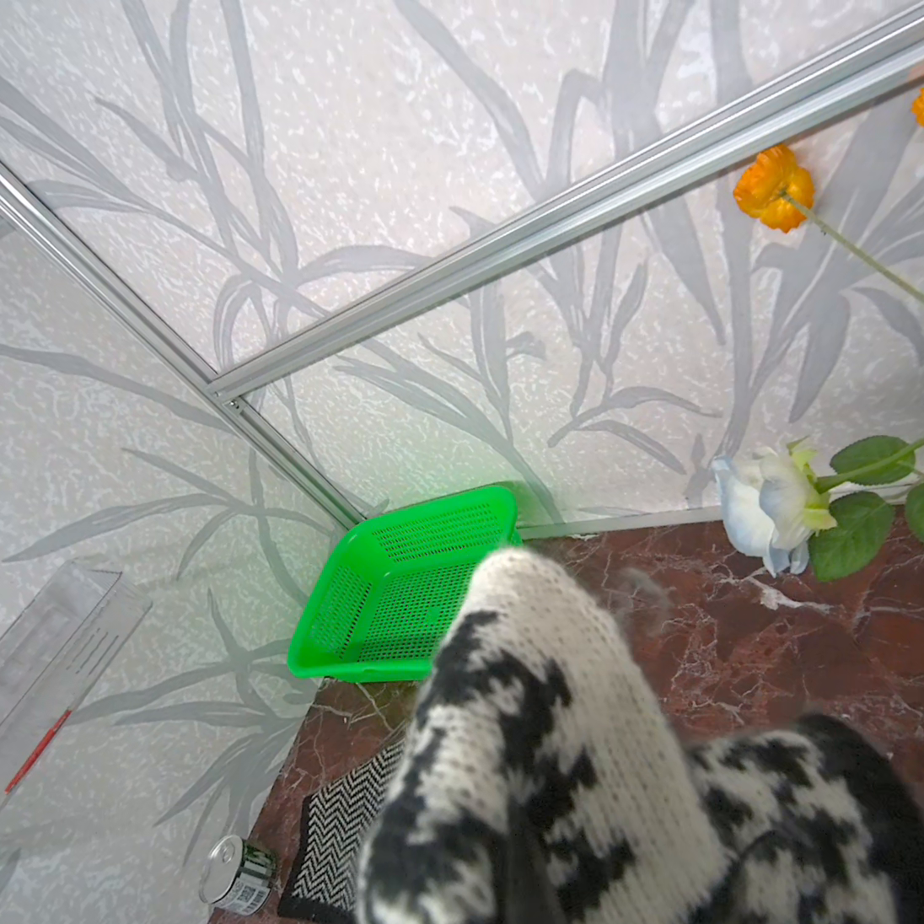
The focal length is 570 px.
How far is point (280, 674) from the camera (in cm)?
93.1
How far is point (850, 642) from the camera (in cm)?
51.9
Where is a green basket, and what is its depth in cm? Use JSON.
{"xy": [389, 595], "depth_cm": 95.4}
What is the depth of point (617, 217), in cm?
50.2
